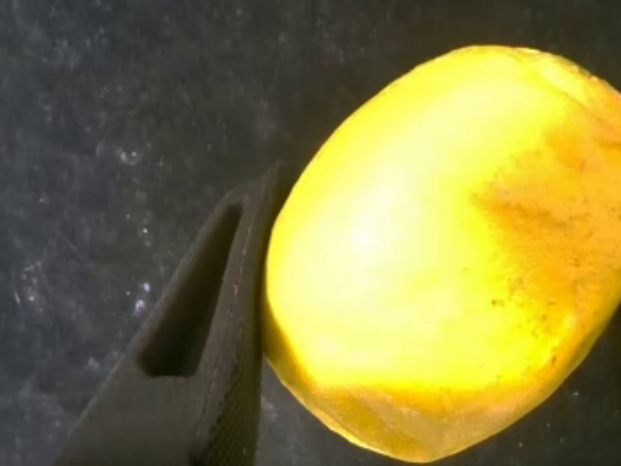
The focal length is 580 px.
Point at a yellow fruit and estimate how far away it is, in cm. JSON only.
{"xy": [453, 254], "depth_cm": 8.0}
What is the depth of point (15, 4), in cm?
11.5
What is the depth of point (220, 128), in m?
0.125
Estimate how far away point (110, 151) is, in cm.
12.7
